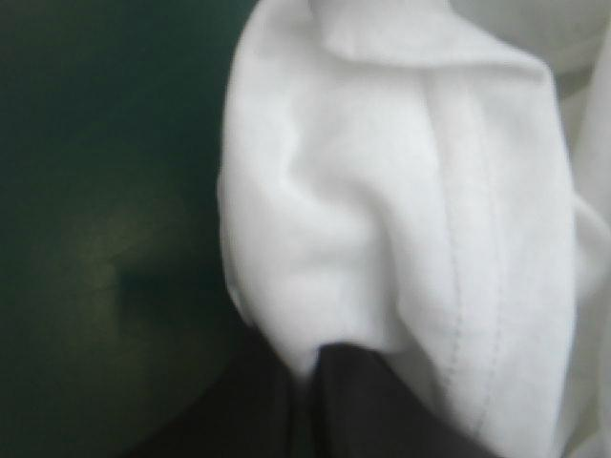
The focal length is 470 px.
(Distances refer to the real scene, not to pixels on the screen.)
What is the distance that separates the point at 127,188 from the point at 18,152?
2.8 cm

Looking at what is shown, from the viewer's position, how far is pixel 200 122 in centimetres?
11.6

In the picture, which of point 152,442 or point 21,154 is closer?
point 152,442

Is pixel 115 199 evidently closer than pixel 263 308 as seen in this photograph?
No

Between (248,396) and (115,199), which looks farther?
(115,199)

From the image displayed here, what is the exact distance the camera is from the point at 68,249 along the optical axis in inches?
4.81

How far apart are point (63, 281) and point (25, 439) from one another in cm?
4.6

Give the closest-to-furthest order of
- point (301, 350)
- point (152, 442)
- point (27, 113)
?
point (152, 442)
point (301, 350)
point (27, 113)

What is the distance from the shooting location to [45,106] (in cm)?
11.7

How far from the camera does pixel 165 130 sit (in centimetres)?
11.7

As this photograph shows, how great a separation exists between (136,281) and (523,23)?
0.113 m

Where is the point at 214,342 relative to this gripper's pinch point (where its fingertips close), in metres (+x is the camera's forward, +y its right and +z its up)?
(0.005, -0.025, -0.004)

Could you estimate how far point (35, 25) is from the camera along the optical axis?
4.49 inches

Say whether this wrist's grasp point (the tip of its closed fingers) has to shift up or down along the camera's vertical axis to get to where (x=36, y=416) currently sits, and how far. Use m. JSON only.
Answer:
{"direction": "down", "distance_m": 0.025}

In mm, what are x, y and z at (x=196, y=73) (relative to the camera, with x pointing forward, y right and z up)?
(115, -26, 32)

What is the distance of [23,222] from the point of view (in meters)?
0.121

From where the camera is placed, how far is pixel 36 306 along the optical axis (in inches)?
4.90

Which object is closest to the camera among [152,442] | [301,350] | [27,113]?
[152,442]

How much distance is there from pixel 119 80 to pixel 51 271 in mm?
52

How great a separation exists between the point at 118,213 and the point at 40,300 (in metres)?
0.032

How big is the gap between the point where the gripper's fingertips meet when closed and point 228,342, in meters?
0.022

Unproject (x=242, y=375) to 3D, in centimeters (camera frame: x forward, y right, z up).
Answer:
(8.0, -1.0, -2.9)

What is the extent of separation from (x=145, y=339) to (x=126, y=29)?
7.8cm

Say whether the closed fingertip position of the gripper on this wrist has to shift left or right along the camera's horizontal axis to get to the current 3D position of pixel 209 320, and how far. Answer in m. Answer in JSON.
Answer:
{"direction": "left", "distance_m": 0.026}

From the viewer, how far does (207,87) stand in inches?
4.53

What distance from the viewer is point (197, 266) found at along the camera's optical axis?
12.2 cm

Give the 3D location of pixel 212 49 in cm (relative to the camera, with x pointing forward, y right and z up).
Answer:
(11.4, -2.1, 3.8)
